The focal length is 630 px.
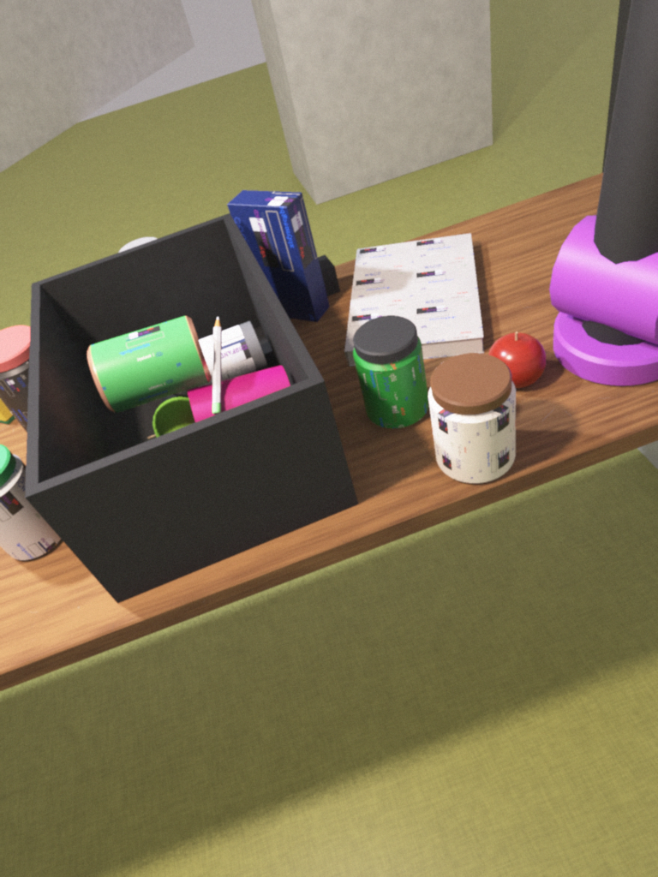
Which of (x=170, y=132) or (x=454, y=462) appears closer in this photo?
(x=454, y=462)

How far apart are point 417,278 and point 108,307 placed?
16.36 inches

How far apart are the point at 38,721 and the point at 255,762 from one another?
50.3 cm

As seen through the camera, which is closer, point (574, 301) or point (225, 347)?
point (574, 301)

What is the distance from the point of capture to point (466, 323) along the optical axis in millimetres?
779

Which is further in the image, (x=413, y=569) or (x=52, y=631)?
(x=413, y=569)

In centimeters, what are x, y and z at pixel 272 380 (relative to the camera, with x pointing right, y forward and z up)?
(-5.9, 66.6, 6.1)

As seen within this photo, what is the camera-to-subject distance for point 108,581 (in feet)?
1.96

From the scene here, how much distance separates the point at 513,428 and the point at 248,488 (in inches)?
10.18

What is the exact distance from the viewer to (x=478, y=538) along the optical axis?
1.43 meters

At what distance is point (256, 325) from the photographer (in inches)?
35.59

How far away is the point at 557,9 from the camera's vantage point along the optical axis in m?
4.02

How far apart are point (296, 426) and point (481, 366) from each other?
0.605ft

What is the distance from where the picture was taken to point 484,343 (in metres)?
0.78

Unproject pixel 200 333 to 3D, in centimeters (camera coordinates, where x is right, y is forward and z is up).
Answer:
(-18.1, 88.2, 14.7)

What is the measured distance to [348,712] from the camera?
1220mm

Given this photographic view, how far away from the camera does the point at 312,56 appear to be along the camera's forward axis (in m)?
2.39
